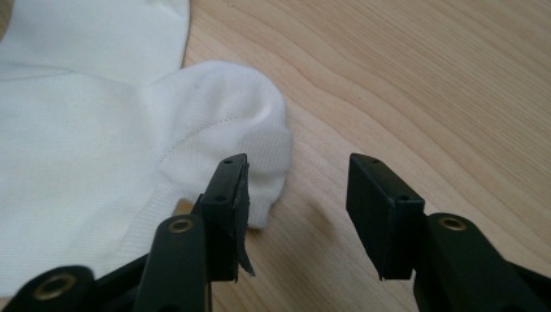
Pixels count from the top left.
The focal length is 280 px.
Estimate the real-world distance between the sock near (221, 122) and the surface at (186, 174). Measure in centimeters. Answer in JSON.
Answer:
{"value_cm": 2.4}
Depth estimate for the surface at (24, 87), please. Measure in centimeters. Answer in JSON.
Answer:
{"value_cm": 12.8}
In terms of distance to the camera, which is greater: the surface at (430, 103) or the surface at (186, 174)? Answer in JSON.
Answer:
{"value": "surface at (430, 103)"}
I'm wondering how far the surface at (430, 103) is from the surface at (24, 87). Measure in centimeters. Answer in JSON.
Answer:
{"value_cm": 19.9}
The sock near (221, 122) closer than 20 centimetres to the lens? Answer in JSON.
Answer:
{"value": true}
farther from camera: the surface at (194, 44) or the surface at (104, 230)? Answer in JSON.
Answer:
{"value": "surface at (194, 44)"}
